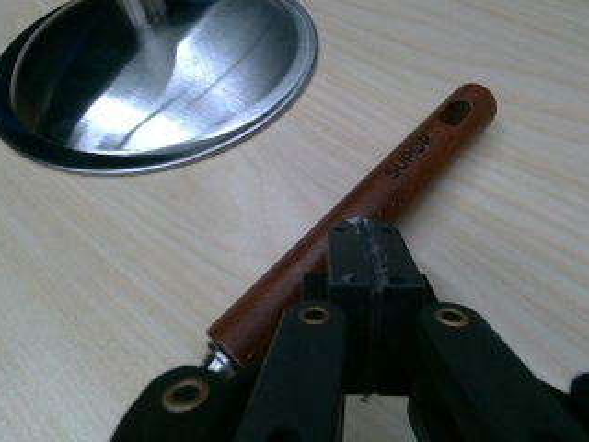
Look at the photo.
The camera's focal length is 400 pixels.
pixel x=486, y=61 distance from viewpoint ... 176 millimeters
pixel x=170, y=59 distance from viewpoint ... 184 millimeters
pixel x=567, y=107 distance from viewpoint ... 156 millimeters
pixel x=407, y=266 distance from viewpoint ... 76 millimeters
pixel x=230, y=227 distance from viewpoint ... 139 millimeters
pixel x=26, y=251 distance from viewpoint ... 141 millimeters
